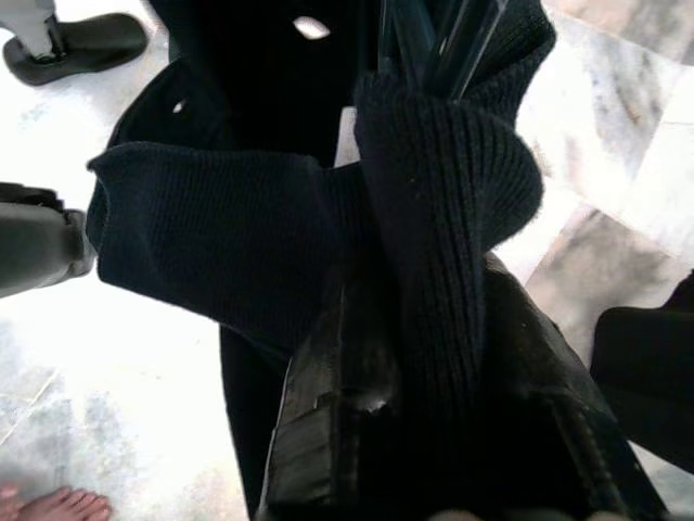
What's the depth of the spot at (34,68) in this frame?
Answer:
About 61.8 cm
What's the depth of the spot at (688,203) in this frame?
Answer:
About 98.4 cm
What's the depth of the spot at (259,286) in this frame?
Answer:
About 10.6 cm
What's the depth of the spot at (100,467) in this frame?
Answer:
About 69.3 cm
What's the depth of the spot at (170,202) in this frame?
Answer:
About 10.5 cm
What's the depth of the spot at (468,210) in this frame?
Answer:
About 5.8 cm
